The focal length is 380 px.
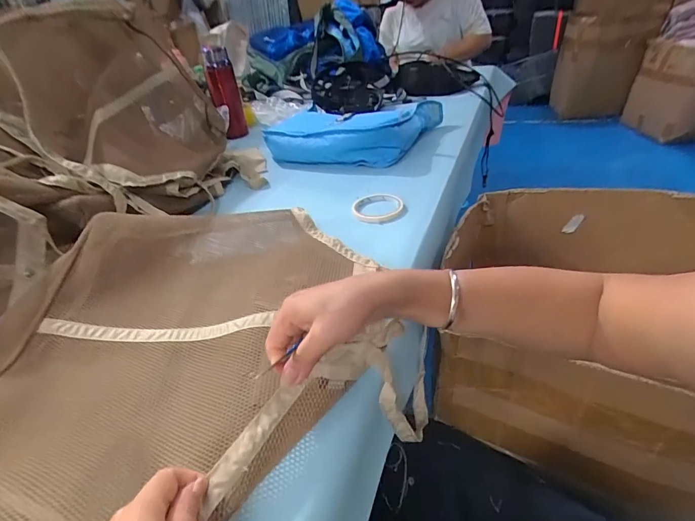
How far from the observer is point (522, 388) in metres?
0.476

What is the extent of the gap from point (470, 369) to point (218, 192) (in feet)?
1.878

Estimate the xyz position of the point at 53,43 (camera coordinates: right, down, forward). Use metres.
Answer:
(-0.517, -0.381, 0.676)

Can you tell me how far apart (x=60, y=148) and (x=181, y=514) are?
67.9 centimetres

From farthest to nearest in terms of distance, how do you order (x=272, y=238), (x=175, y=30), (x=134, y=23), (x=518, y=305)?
(x=175, y=30) > (x=134, y=23) > (x=272, y=238) > (x=518, y=305)

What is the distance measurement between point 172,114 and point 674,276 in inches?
42.75

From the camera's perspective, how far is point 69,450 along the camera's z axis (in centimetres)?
34.5

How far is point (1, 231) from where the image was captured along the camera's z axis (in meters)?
0.505

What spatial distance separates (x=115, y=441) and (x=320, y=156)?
24.99 inches

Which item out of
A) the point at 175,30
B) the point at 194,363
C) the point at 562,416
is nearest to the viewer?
the point at 194,363

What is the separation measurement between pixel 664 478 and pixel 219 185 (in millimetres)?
816

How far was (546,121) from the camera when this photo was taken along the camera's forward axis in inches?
96.15

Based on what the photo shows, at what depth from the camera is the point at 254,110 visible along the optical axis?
1137 mm

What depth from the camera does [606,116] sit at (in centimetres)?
235.7

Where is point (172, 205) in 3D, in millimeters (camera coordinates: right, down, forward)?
(-306, -96, 675)

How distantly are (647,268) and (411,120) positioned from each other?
0.559 m

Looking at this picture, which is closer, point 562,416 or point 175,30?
point 562,416

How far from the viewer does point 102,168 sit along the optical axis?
24.64 inches

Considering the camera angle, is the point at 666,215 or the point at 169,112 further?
the point at 169,112

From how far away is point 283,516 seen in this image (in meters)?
0.302

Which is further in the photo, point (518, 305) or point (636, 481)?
point (636, 481)

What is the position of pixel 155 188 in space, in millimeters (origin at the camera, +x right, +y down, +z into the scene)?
(-322, -121, 647)

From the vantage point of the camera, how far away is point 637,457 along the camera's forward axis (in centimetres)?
43.6
